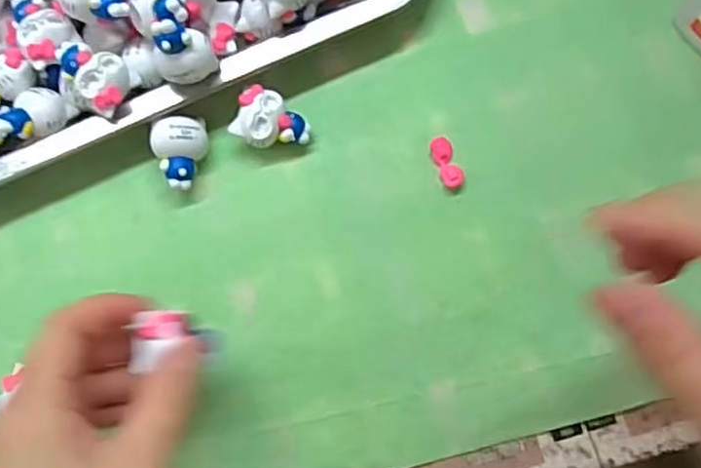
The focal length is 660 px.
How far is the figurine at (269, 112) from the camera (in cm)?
30.3
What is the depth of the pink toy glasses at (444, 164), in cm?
30.0
